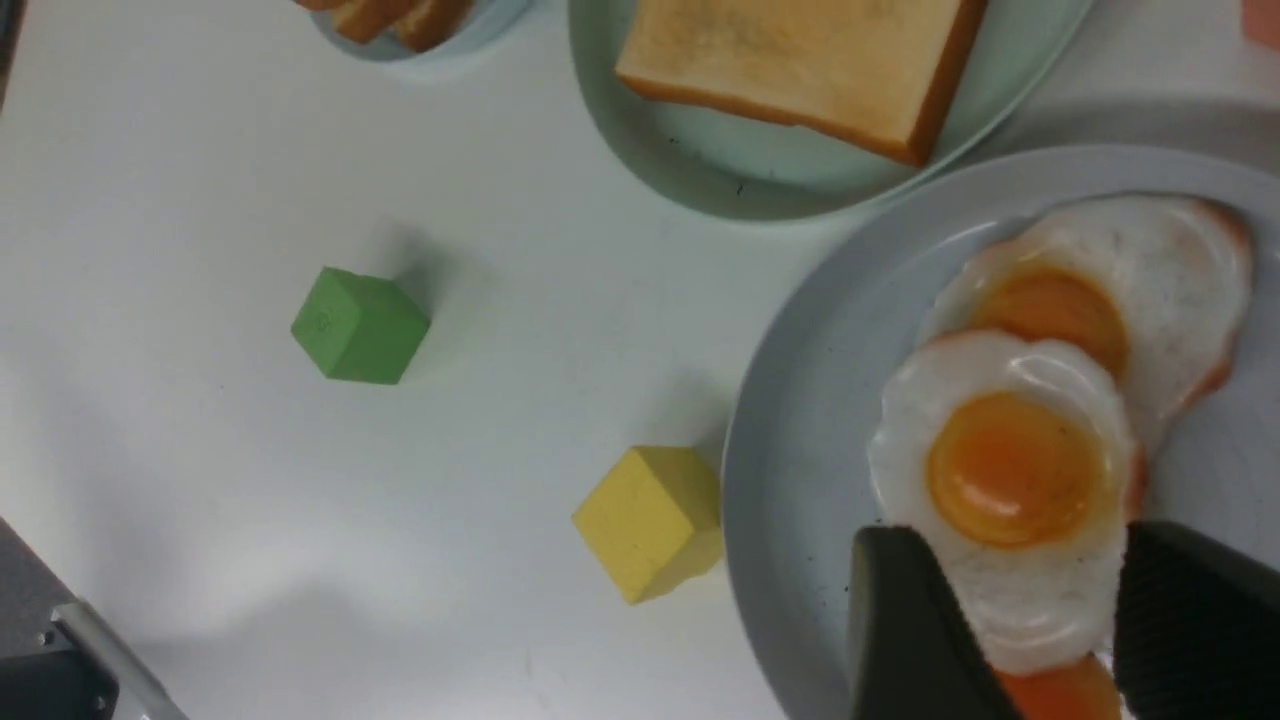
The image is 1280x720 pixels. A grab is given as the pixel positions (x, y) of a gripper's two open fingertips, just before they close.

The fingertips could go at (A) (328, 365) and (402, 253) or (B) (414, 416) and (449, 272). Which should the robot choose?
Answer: A

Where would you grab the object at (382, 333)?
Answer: [[337, 402], [424, 251]]

